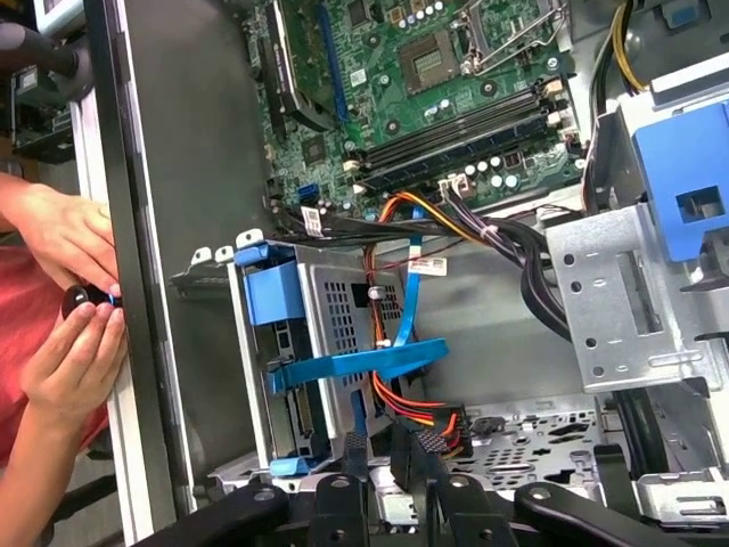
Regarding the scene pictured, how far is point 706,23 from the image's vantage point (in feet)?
0.896

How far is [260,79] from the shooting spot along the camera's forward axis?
0.406 metres

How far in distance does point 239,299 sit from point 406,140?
18.3 centimetres

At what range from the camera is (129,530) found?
49.7 cm

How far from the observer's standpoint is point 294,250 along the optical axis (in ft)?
0.769

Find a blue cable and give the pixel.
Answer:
(365, 365)

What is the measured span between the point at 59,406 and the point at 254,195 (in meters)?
0.317

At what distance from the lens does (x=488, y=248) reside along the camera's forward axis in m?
0.335

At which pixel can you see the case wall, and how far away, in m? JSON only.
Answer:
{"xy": [171, 227], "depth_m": 0.265}

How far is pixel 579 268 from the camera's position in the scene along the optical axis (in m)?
0.160

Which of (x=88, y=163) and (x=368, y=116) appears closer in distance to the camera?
(x=368, y=116)

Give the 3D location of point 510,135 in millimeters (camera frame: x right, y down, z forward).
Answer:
(98, -94, 295)

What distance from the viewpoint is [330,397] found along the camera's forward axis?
8.83 inches

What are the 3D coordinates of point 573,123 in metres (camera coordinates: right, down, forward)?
(0.140, -0.102, 0.296)

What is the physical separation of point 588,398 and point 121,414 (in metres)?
0.479

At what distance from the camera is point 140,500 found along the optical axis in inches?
19.32

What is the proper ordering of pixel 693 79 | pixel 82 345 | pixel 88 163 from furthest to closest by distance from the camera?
1. pixel 88 163
2. pixel 82 345
3. pixel 693 79

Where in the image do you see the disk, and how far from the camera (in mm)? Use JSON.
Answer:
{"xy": [299, 415], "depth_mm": 222}

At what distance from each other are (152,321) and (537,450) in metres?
0.217

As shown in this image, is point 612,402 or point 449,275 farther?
point 449,275
